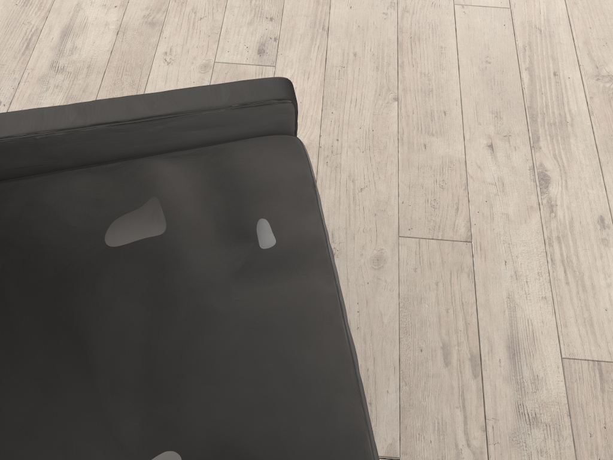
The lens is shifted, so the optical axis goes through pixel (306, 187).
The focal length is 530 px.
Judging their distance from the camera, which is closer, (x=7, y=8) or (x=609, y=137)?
(x=609, y=137)

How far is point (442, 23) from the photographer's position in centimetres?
199

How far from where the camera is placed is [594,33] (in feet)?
6.48

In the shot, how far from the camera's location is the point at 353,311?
1.47m

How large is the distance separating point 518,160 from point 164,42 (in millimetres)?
1294

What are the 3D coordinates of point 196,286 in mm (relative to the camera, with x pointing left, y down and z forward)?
(198, 177, 953)

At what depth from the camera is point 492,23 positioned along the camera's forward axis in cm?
199

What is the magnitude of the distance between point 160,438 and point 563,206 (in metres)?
1.34

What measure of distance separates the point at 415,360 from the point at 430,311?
0.14 m

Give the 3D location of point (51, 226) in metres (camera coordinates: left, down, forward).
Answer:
(0.49, 0.07, 1.02)

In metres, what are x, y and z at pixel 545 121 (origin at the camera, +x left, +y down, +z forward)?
(-0.80, -0.22, 1.78)

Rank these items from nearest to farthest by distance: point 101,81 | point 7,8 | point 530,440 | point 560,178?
point 530,440 → point 560,178 → point 101,81 → point 7,8

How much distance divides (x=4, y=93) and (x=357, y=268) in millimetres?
1327

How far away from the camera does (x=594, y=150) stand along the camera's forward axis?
173 centimetres

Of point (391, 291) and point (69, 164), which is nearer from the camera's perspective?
point (69, 164)

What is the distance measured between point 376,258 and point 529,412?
55 cm

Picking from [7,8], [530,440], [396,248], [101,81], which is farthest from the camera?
[7,8]

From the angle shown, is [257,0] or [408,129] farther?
[257,0]

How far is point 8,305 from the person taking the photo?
957mm

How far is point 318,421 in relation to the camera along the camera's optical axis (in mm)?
857

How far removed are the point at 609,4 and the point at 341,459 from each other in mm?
2003

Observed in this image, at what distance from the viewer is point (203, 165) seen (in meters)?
1.10

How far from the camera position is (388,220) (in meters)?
1.60
